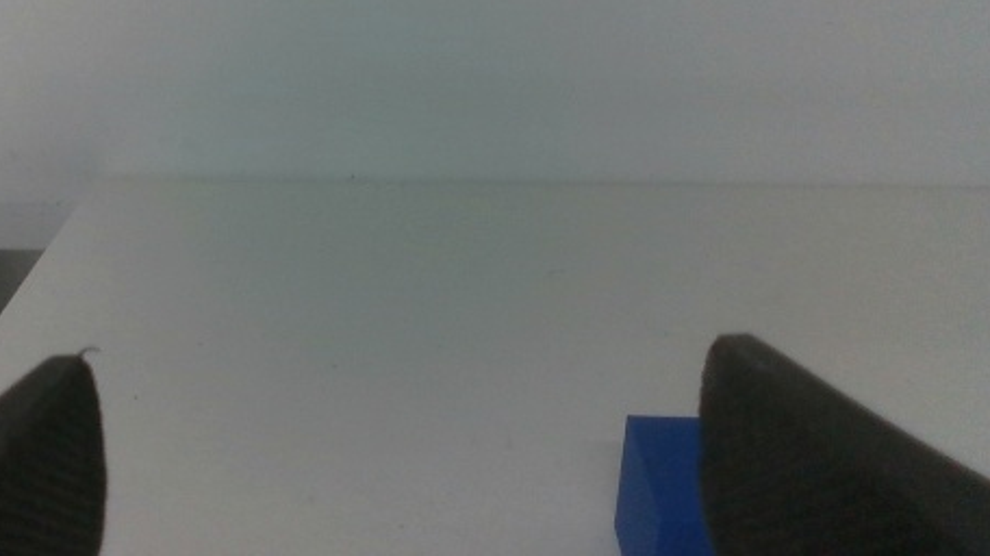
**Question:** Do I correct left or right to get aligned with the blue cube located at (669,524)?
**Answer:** right

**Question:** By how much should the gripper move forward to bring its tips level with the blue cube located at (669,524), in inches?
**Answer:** 5.9

